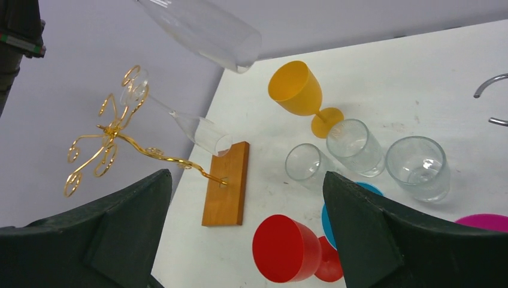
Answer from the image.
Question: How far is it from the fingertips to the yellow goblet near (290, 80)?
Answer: 0.368 metres.

